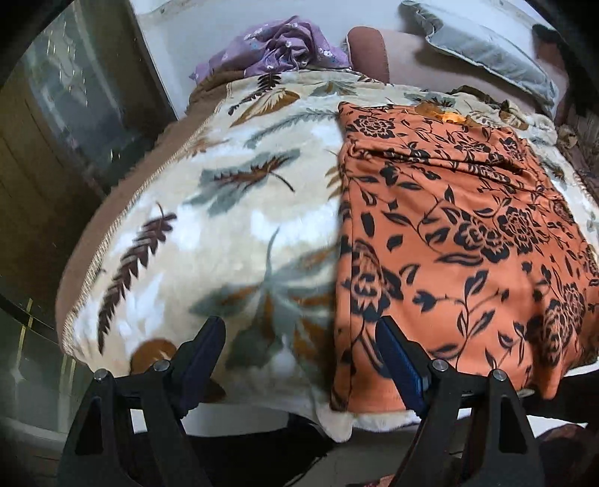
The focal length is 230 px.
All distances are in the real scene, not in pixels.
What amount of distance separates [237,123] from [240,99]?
17.3 cm

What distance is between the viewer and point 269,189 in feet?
0.84

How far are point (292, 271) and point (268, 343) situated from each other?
6.5cm

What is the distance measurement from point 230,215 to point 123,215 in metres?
0.22

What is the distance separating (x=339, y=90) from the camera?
457 mm

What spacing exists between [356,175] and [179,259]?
0.22 metres

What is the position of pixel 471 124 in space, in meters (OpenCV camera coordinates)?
(0.370, -0.284, 0.323)

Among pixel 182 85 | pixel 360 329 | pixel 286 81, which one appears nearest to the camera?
pixel 360 329

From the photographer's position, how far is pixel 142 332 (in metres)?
0.20

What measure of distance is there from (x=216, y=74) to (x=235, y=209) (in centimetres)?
58.6

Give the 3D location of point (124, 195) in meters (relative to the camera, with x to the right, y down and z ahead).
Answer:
(-0.327, -0.117, 0.328)

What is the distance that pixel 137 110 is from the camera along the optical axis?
2.114 ft

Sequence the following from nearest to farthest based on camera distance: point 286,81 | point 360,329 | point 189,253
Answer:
point 360,329, point 189,253, point 286,81

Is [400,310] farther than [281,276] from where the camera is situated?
No

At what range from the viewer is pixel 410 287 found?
172mm

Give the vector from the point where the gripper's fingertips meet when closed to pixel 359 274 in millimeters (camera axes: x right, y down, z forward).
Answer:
(46, -22, 35)

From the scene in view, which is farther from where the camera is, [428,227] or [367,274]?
[428,227]

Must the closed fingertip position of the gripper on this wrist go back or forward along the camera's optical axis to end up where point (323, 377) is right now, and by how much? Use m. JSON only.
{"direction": "forward", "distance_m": 0.025}

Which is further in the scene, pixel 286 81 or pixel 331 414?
pixel 286 81

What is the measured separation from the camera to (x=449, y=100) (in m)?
0.41

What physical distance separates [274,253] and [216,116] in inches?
18.26

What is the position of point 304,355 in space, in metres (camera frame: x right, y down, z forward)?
(0.005, 0.075, 0.164)

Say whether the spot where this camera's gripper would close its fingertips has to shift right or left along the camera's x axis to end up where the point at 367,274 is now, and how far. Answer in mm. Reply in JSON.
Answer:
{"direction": "right", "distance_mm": 52}

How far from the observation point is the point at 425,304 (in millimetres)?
164

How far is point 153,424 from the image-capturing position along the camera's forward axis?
43 mm

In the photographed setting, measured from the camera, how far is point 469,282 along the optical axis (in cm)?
15.9

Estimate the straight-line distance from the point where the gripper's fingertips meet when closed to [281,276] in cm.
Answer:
7.3
